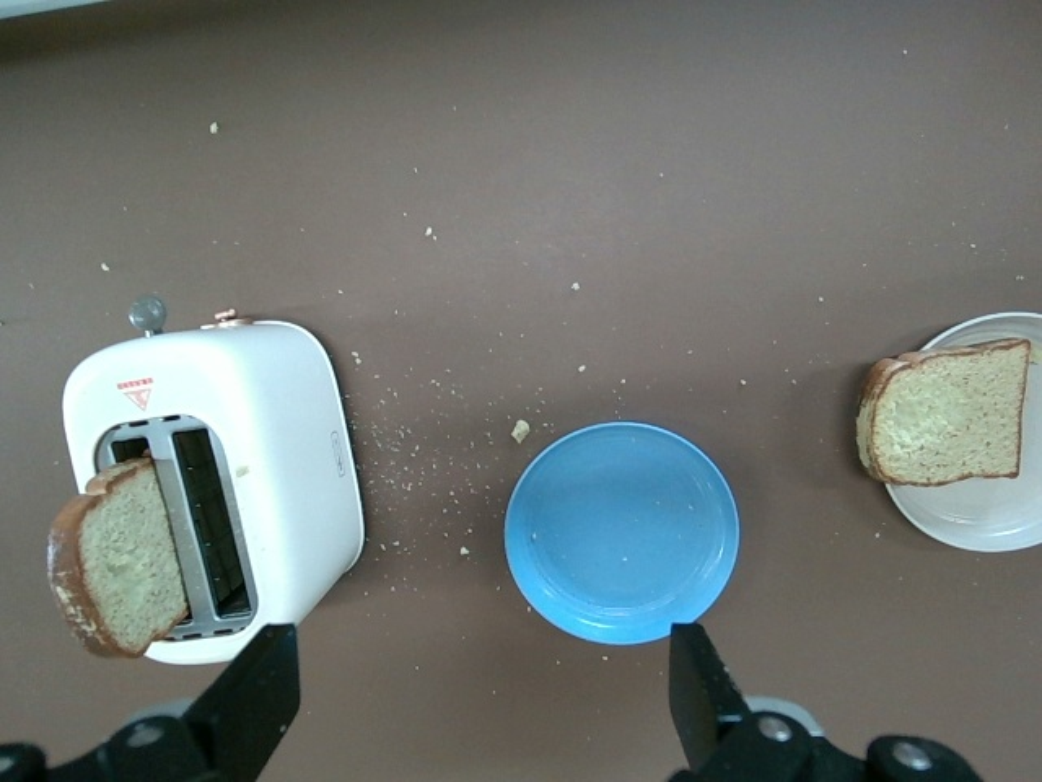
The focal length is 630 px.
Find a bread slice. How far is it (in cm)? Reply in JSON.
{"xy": [941, 408], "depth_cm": 48.7}
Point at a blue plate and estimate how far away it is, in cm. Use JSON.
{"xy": [621, 514], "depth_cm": 54.9}
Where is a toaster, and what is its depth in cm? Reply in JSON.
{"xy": [230, 403], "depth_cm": 39.3}
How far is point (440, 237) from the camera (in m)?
0.53
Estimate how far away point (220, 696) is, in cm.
11.5
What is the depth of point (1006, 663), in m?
0.56
